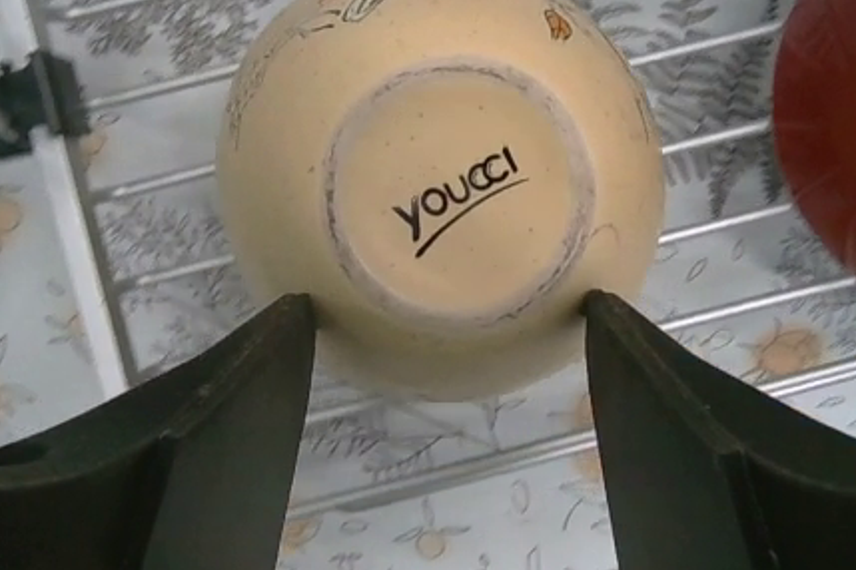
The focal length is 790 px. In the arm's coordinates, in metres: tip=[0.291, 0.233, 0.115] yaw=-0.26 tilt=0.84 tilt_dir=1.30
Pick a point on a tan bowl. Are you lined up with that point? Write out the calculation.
Tan bowl: pixel (439, 164)
Spot straight below the gripper: (448, 312)
Gap right in the picture: about -0.002 m
Gap up in the picture: about 0.028 m
Picture right, in the arm's axes = (cos(yaw), sin(yaw)) = (cos(-0.26), sin(-0.26)) = (0.966, -0.257)
Picture up, in the arm's axes = (-sin(yaw), cos(yaw)) = (0.257, 0.966)
Move = gap right * picture right + gap up * picture up = -0.002 * (0.966, -0.257) + 0.028 * (0.257, 0.966) = (0.005, 0.028) m
New position = tip + move = (0.291, 0.233) + (0.005, 0.028) = (0.296, 0.261) m
Length of the move = sqrt(0.005^2 + 0.028^2) = 0.028 m
Lined up (within 0.02 m)? 0.028 >= 0.02, so no
